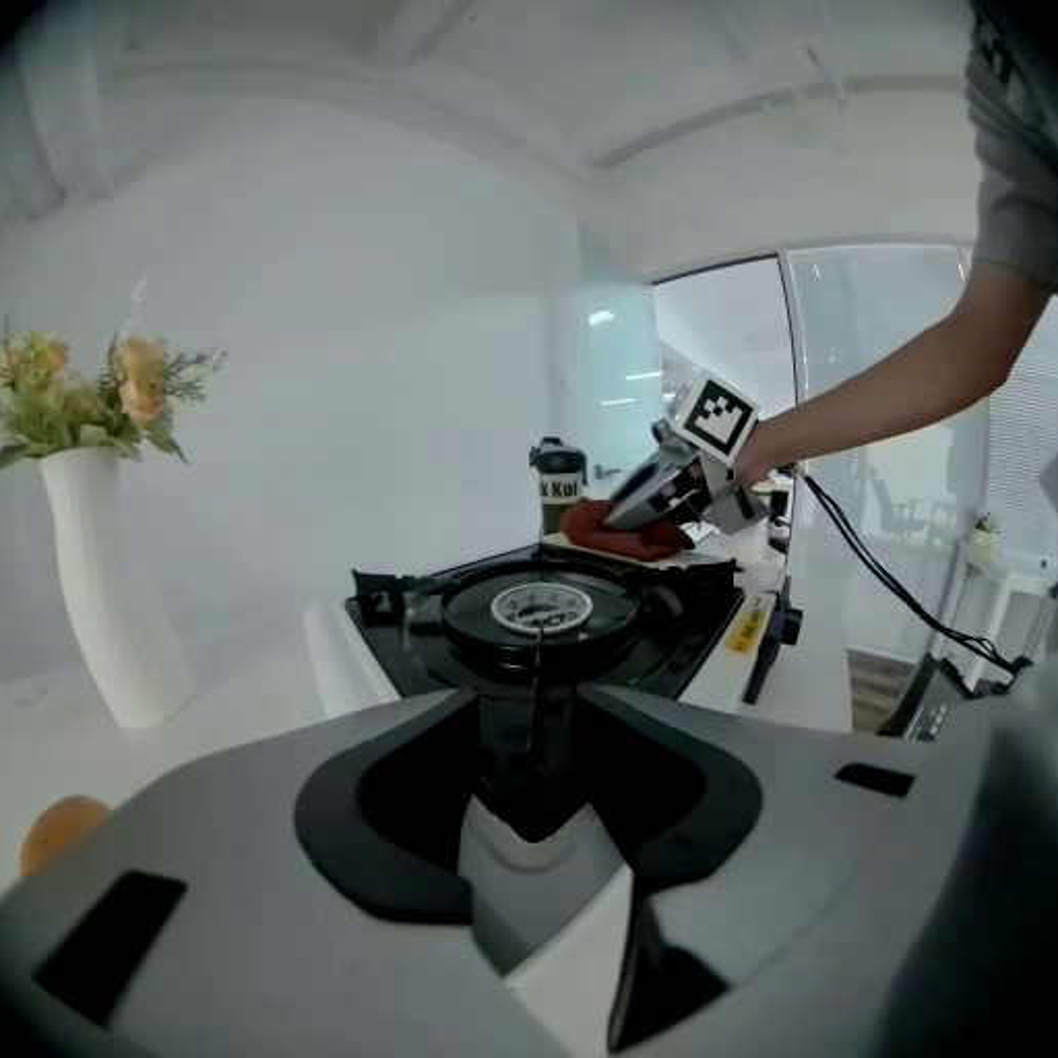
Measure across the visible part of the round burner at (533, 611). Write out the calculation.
Real size ≈ 5.6 cm
Endpoints: (493, 614), (592, 607)
Apparent size = sqrt((592 - 493)^2 + (614 - 607)^2) = 99 px
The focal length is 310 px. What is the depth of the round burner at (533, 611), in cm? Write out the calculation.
Depth = focal length * real size / apparent size = 310 * 5.6 / 99 = 17.5 cm
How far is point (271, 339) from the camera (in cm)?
60.5
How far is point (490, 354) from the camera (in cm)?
106.2
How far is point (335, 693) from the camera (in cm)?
12.8
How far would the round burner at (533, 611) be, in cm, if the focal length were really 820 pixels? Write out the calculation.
Depth = focal length * real size / apparent size = 820 * 5.6 / 99 = 46.4 cm
